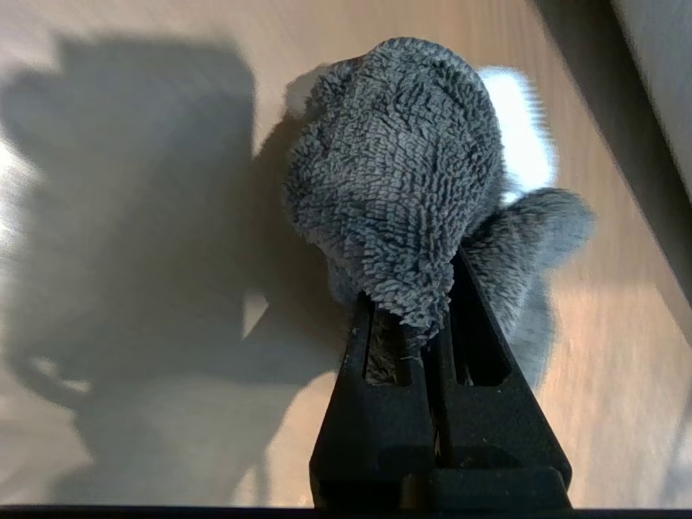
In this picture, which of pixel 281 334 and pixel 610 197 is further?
pixel 610 197

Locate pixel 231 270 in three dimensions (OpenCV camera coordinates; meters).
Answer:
(-0.038, 0.004, 0.158)

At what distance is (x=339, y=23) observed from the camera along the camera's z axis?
15.7 centimetres

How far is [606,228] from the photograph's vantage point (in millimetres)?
240

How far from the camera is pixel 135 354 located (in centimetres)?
15.0

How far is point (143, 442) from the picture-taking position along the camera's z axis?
156 millimetres

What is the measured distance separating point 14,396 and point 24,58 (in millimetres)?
93

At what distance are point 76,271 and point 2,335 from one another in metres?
0.025

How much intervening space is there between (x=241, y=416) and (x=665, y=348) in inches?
10.67

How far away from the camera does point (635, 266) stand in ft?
0.843

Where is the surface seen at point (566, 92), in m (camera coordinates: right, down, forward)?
(0.101, -0.076, 0.208)

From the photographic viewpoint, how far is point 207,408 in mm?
163

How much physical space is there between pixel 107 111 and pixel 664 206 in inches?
11.04

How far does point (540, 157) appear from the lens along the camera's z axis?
20.6cm

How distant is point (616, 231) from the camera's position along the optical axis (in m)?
0.244

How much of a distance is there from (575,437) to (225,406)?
0.210 m

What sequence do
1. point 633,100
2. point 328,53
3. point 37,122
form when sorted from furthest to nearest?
1. point 633,100
2. point 328,53
3. point 37,122

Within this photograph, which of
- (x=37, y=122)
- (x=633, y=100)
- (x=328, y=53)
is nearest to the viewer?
(x=37, y=122)

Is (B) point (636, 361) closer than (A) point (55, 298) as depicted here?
No

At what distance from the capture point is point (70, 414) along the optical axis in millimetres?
145

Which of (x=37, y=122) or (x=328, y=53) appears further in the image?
(x=328, y=53)

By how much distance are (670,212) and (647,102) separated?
0.223 feet

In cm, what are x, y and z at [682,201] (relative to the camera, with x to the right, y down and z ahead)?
(20.2, -3.5, 26.7)
